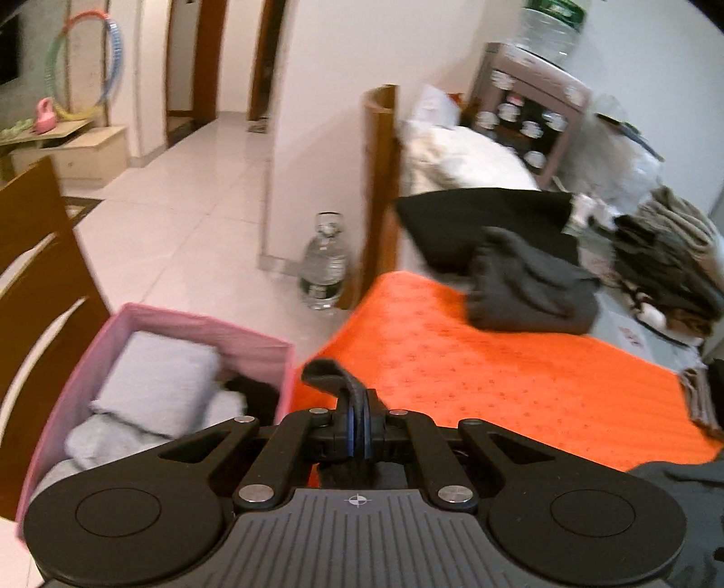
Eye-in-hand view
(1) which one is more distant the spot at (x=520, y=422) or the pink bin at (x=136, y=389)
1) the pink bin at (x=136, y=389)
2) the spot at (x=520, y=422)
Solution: 1) the pink bin at (x=136, y=389)
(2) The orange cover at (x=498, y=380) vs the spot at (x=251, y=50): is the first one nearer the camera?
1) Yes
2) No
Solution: 1) Yes
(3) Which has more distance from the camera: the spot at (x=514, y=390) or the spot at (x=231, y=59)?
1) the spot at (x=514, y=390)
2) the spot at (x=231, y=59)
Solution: 2) the spot at (x=231, y=59)
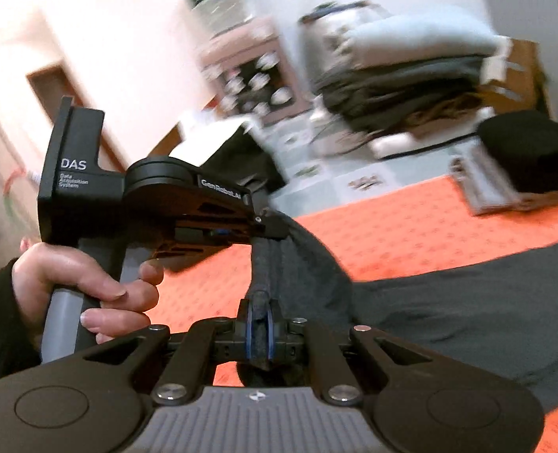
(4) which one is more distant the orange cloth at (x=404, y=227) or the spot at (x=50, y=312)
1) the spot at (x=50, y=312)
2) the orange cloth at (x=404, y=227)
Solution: 2) the orange cloth at (x=404, y=227)
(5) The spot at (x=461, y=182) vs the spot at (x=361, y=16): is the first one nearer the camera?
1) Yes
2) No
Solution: 1) Yes
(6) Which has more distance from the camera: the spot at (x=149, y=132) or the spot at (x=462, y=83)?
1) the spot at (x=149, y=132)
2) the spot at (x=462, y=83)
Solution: 1) the spot at (x=149, y=132)
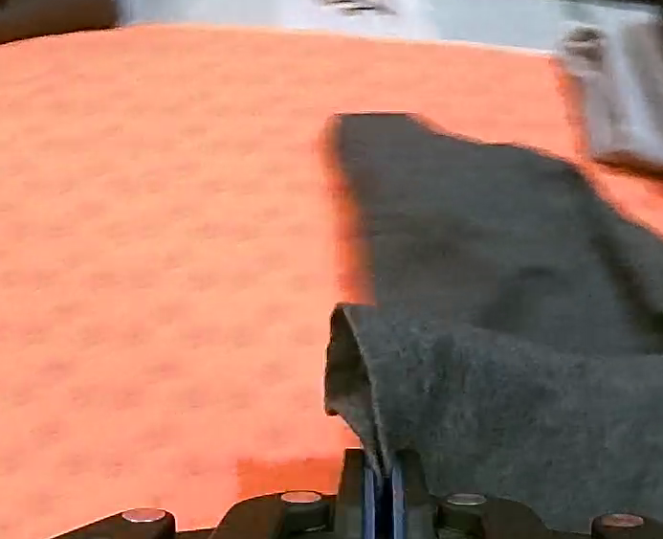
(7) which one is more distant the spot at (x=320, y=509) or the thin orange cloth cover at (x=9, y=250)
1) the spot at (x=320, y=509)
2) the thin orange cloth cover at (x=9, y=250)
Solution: 2) the thin orange cloth cover at (x=9, y=250)
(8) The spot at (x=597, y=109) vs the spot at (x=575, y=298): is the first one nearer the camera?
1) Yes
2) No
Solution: 2) No
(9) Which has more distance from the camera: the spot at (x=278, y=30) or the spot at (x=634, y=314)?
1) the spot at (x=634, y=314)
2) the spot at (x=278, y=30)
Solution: 2) the spot at (x=278, y=30)
